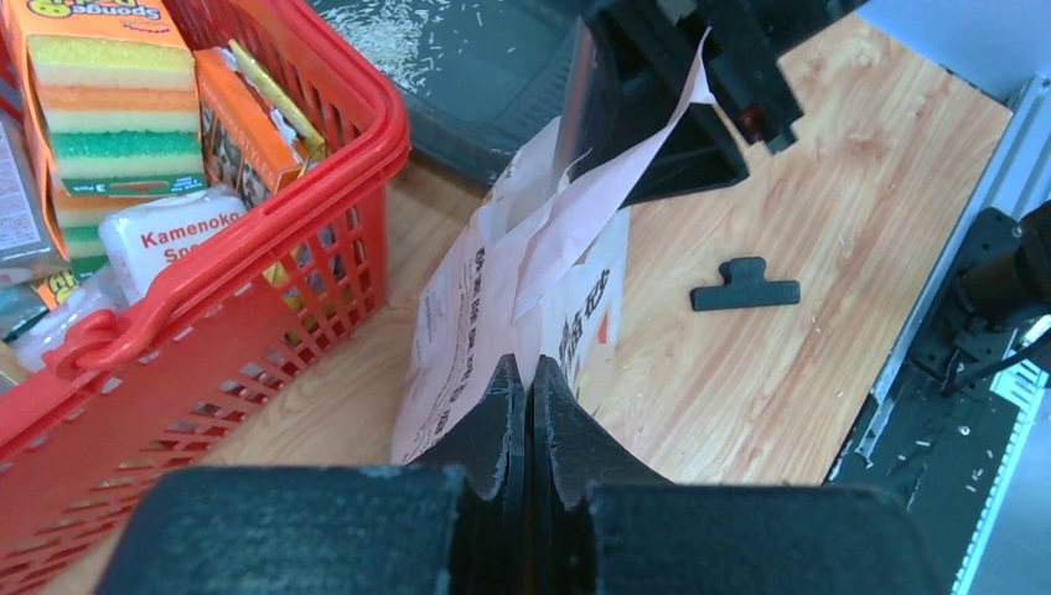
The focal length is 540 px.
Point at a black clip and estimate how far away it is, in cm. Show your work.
Position in the image: (750, 291)
Endpoints: (743, 258), (746, 307)
Size in the image = √((746 − 743)² + (307 − 258)²) = 49 px
Physical size ≈ 4.3 cm
Depth = focal length × physical size / size in the image = 540 × 4.3 / 49 = 47.4 cm
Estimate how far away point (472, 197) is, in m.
0.485
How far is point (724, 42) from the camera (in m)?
0.150
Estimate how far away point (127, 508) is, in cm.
35.4
